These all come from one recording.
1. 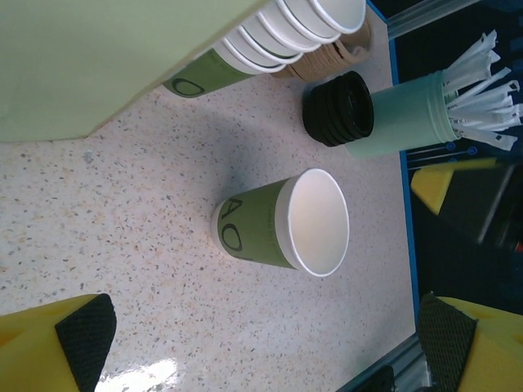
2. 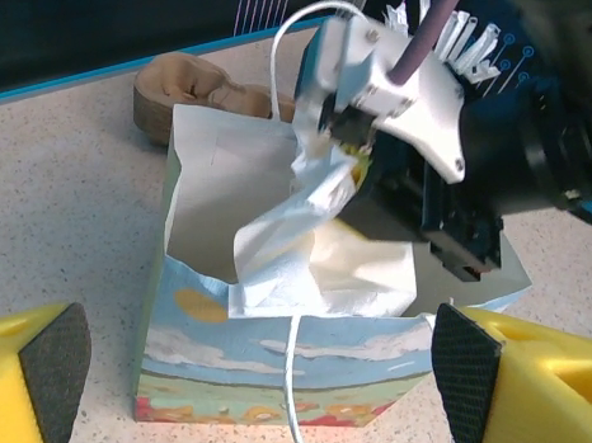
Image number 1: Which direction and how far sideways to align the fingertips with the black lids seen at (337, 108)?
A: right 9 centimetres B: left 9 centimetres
A
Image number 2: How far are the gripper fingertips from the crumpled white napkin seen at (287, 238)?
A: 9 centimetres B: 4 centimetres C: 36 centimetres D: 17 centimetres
D
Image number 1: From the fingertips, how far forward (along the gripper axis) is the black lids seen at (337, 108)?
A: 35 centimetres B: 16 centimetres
A
